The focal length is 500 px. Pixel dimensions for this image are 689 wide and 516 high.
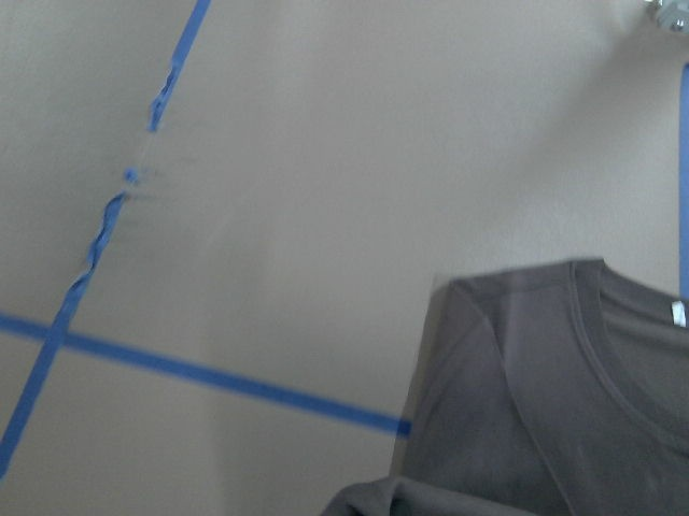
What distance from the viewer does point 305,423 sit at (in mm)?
289

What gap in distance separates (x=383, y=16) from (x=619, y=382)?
0.32m

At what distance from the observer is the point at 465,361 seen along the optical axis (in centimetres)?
31.3

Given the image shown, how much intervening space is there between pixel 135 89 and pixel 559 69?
12.84 inches

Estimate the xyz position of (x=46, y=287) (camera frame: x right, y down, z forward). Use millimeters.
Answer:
(-175, 16, 293)

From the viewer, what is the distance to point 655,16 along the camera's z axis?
0.44 m

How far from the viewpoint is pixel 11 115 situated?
1.066ft

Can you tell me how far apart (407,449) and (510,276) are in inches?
5.26

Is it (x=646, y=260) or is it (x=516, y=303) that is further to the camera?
(x=646, y=260)

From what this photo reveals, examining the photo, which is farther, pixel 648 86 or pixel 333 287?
pixel 648 86

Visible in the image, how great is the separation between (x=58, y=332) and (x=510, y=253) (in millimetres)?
288

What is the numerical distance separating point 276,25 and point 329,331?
23.7 cm

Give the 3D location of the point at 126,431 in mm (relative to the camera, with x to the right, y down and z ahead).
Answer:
(-120, 94, 275)

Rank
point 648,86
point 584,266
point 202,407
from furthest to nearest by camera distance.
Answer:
1. point 648,86
2. point 584,266
3. point 202,407

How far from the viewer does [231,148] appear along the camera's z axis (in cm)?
34.0

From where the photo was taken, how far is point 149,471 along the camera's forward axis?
0.27 metres

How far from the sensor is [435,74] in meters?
0.39

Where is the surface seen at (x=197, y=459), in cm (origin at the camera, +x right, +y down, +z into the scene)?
(-8.1, 10.9, 27.5)

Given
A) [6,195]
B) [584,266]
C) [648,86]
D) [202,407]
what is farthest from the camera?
[648,86]

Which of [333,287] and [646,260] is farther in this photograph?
[646,260]

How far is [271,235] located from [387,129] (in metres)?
0.12

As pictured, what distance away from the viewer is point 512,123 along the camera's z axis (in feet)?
1.25

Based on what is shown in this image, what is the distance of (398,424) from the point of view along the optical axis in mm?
296
